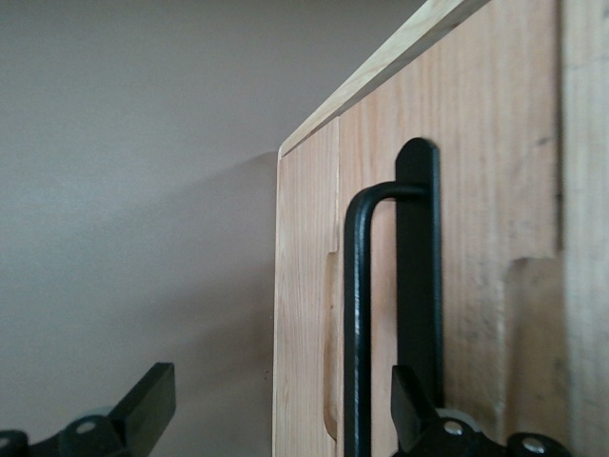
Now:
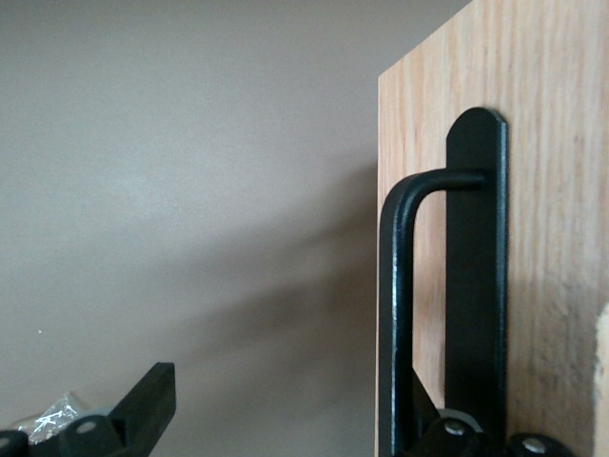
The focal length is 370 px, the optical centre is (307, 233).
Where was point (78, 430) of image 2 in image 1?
on the gripper
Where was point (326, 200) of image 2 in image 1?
[138, 221]
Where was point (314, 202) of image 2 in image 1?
[123, 222]
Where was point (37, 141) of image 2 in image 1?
out of view
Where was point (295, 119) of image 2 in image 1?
[104, 135]
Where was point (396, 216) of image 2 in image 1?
moved
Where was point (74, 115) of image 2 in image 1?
out of view
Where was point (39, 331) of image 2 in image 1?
out of view
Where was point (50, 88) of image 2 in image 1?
out of view
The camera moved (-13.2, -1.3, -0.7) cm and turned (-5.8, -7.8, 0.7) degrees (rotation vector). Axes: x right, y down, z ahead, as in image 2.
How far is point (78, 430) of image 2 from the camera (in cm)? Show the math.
Same point in image 1: it moves with the camera, so can't triangulate
Depth by eye ~ 10.0 cm
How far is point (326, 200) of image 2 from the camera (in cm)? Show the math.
Same point in image 1: (138, 221)
Lens distortion: small
With the camera's turn undone = (138, 221) rotated by (5.8, 7.8, -0.7) degrees = (194, 186)
Parallax in x = 194 - 326 = -132 px
Pixels from centre = 194 - 307 = -113 px
Depth = (focal length * move right - pixels from centre * move ahead) / parallax = (370 * (-13.2) - (-113) * (-0.7)) / (-132) = (-4884 - 79.1) / (-132) = -4963.1 / (-132) = 37.6 cm
